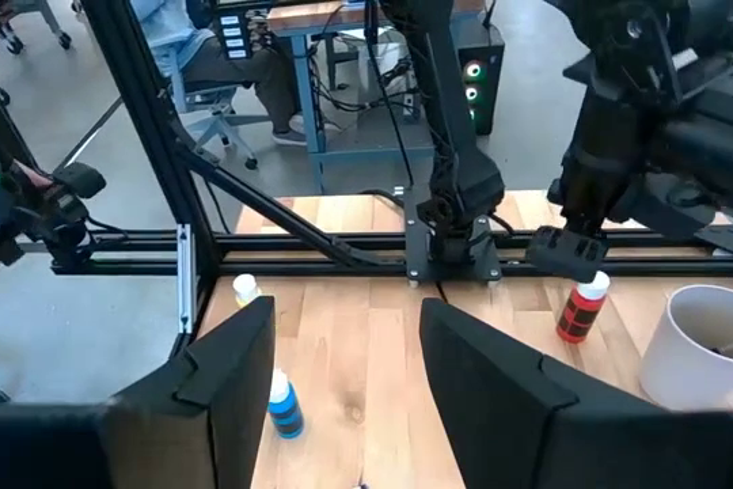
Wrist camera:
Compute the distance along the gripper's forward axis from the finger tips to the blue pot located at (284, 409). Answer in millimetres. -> roughly 263 mm
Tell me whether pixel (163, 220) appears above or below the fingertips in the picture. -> above
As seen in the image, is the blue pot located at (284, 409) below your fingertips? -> yes
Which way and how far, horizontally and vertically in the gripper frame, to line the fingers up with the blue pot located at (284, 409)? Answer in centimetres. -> left: 3.8 cm, then down: 26.1 cm
